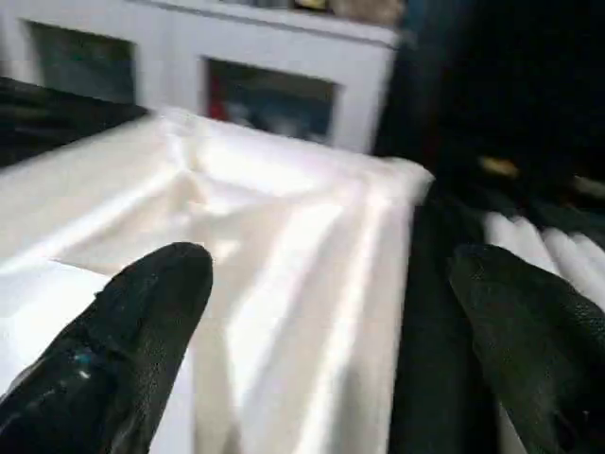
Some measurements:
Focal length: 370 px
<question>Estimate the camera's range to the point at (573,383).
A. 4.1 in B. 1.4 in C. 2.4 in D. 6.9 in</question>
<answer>C</answer>
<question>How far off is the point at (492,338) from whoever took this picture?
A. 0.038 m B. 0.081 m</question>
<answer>B</answer>
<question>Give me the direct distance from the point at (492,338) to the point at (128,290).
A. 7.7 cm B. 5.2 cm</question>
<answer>A</answer>
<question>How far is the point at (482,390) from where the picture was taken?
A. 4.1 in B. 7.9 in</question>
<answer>B</answer>
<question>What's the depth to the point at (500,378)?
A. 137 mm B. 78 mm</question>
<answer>B</answer>
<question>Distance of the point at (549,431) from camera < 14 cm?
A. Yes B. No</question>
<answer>A</answer>
